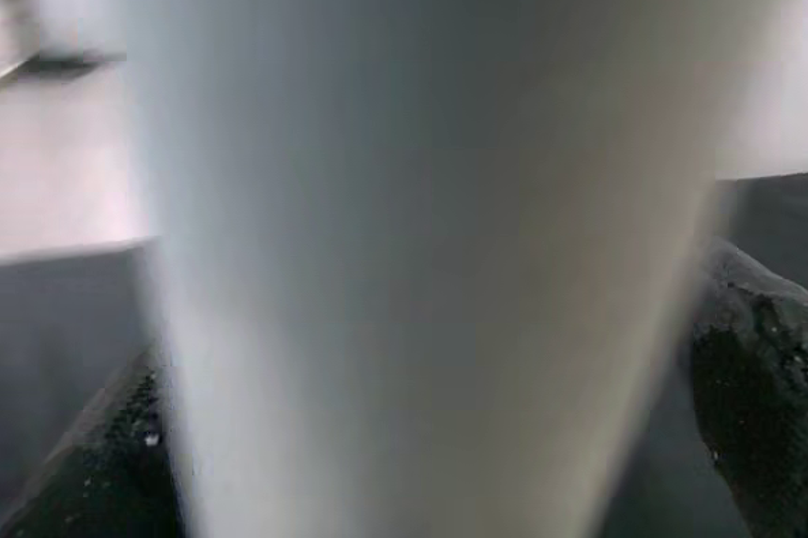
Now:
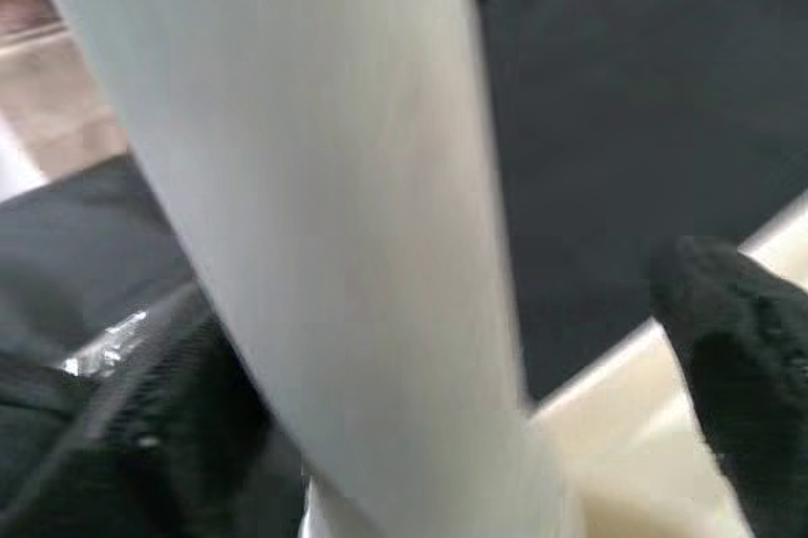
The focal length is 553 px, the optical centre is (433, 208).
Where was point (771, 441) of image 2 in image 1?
on the gripper
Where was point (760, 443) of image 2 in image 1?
on the gripper
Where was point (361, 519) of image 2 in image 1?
out of view
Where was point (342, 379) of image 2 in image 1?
out of view
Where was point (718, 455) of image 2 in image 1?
on the gripper
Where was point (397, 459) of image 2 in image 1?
out of view
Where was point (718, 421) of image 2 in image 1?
on the gripper
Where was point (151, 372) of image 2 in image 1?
on the gripper
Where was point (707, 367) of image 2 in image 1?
on the gripper
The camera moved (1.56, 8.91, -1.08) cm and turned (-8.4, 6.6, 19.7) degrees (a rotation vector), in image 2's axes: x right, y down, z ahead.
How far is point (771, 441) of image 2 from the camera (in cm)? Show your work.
Match in image 1: it moves with the camera, so can't triangulate
Depth by eye ≈ 6.4 cm
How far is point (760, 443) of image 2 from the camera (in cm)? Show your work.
Match in image 1: it moves with the camera, so can't triangulate
Depth by eye ≈ 6.6 cm
